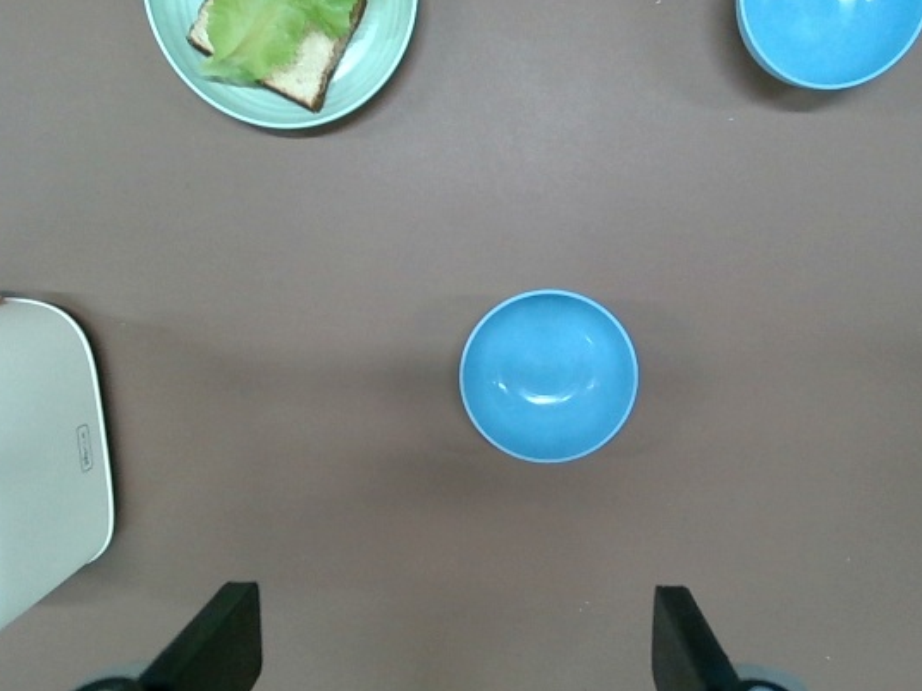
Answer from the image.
Q1. Quick one: depth of the blue bowl at pixel [549, 370] in centimetres? Roughly is fine.
A1. ~55 cm.

Q2. In the image from the wrist camera, what shift lines the gripper up on the blue bowl at pixel [549, 370] in centimetres? Roughly is fine.
A2. Right by 5 cm, up by 1 cm.

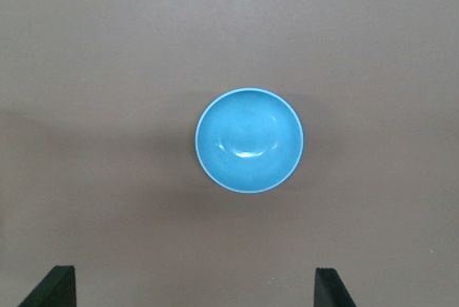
Q3. Quick one: depth of the blue bowl at pixel [248, 131] in centimetres? Roughly is fine.
A3. ~55 cm.

Q4. In the image from the wrist camera, what shift lines the gripper up on the blue bowl at pixel [248, 131] in centimetres? Roughly is fine.
A4. Right by 4 cm, up by 2 cm.

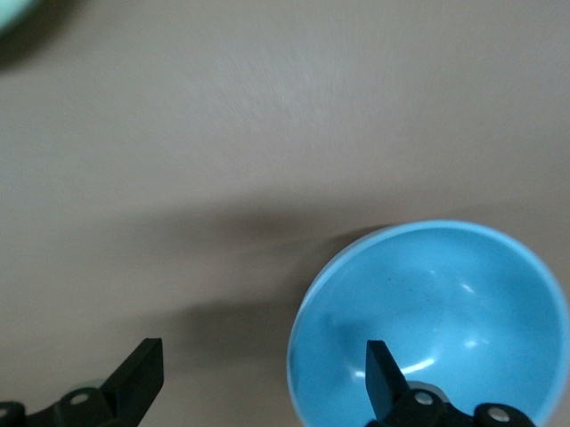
Q5. Quick one: depth of the blue bowl at pixel [468, 310] in centimetres? Roughly is fine.
A5. ~20 cm.

Q6. In the image from the wrist camera, what shift lines the gripper up on the blue bowl at pixel [468, 310] in centimetres? Roughly is fine.
A6. Right by 12 cm, up by 0 cm.

